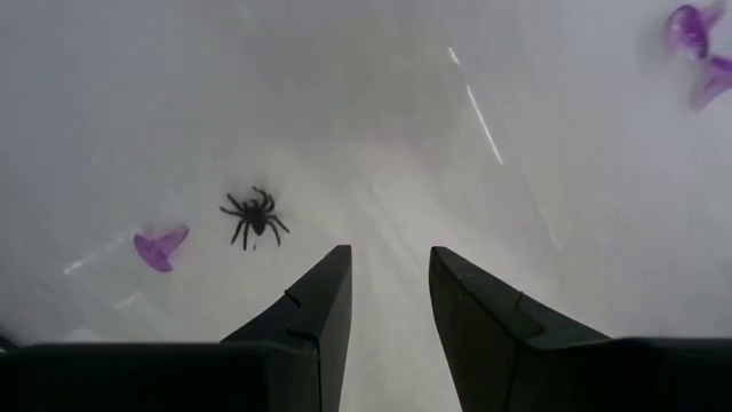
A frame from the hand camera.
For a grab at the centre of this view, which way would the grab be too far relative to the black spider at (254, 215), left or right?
right
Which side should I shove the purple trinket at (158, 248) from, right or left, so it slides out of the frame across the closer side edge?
right
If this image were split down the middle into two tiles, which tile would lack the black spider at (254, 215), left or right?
right
